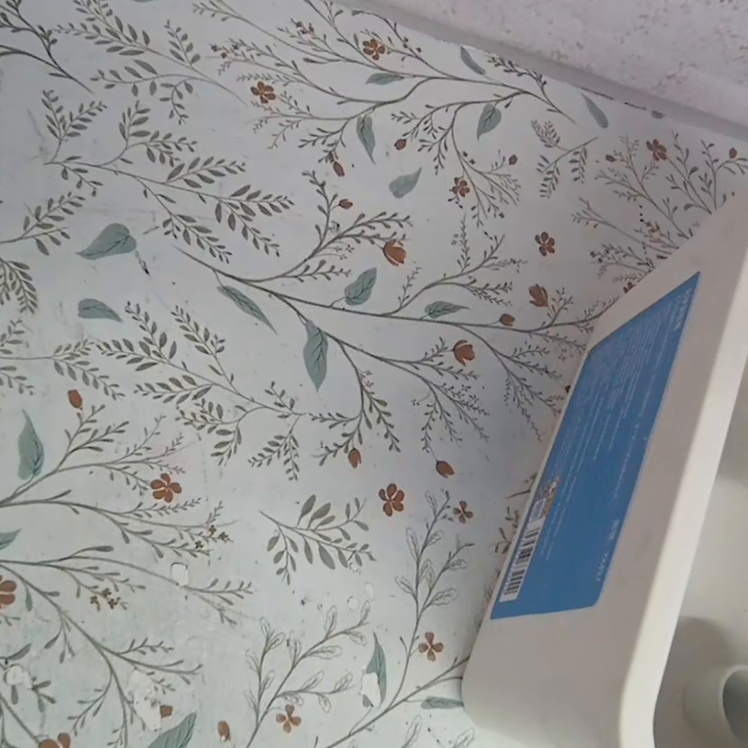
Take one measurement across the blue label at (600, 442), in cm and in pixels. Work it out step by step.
Real size ≈ 18.0 cm
Opposite edges: (542, 613), (646, 308)
Apparent size = sqrt((646 - 542)^2 + (613 - 308)^2) = 322 px
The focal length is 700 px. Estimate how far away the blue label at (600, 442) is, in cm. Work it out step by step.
Distance = focal length * real size / apparent size = 700 * 18.0 / 322 = 39.1 cm
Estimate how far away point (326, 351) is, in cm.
41.8
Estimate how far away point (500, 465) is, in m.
0.435
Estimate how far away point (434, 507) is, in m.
0.414
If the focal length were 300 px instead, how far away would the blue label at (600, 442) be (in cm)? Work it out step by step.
Distance = focal length * real size / apparent size = 300 * 18.0 / 322 = 16.8 cm
